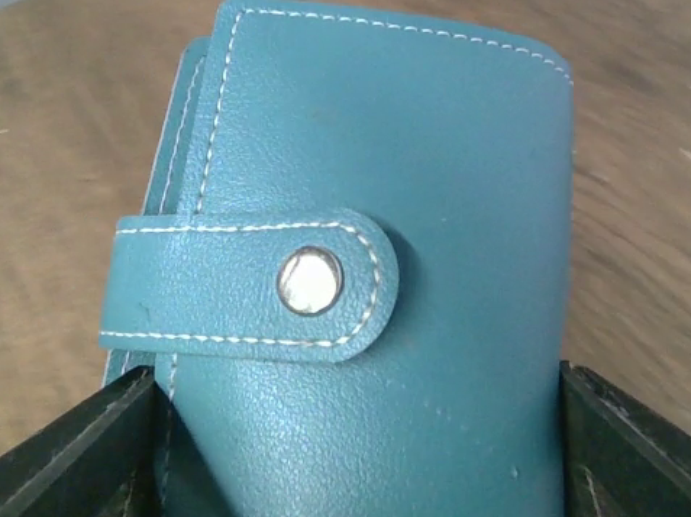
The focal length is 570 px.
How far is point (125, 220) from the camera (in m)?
0.091
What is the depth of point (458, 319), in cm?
8.3
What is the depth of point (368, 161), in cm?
8.8
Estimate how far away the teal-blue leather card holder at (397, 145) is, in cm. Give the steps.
Actual size ≈ 7.5 cm
Edge pixels: (110, 267), (568, 278)
Size in the image = sqrt((568 - 110)^2 + (278 - 267)^2) = 458 px
Distance from the camera = focal length * actual size / size in the image = 570 * 7.5 / 458 = 9.3 cm
